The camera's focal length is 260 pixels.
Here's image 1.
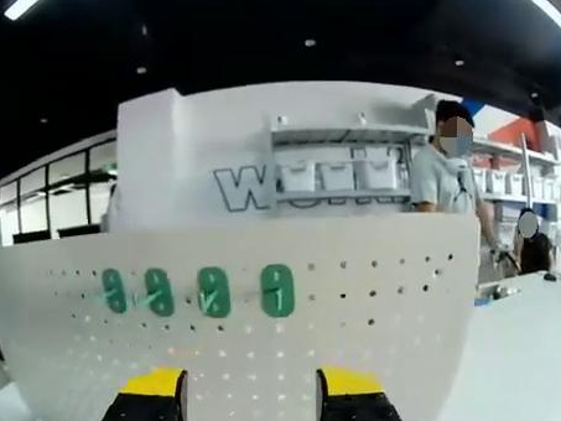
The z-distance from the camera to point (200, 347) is 0.20 m.
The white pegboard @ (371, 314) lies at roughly 0.20 m from the camera.
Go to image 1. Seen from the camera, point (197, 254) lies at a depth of 0.20 m.
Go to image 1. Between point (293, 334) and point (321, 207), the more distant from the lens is point (321, 207).
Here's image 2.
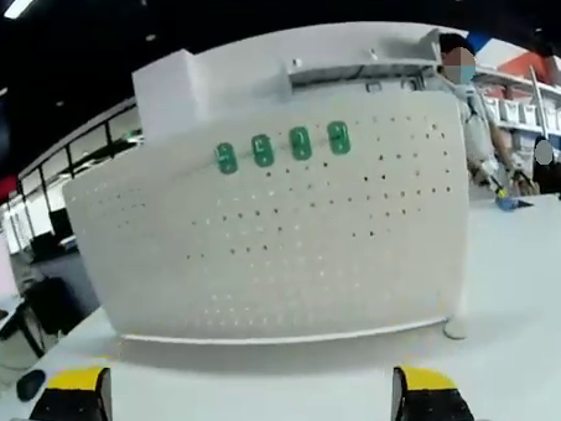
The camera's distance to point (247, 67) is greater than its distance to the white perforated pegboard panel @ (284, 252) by 2.23 m.
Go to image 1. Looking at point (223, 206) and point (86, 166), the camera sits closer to point (223, 206).
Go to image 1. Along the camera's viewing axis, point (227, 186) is 2.69 m out.
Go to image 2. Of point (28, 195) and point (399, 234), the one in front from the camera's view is point (399, 234).
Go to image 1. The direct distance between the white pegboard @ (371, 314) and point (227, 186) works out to 2.59 m.
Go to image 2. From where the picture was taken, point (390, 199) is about 0.34 m away.
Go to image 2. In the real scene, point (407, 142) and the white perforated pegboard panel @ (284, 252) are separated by 0.24 m, point to point.
